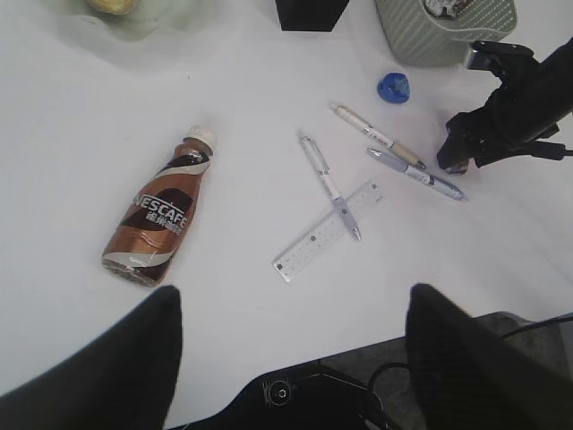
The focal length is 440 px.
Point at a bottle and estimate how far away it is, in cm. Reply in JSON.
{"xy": [140, 251], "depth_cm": 38.2}
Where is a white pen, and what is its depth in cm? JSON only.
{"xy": [395, 163], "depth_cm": 55.0}
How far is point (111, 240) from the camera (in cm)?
39.7
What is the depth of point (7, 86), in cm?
44.5
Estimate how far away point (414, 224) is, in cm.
54.1
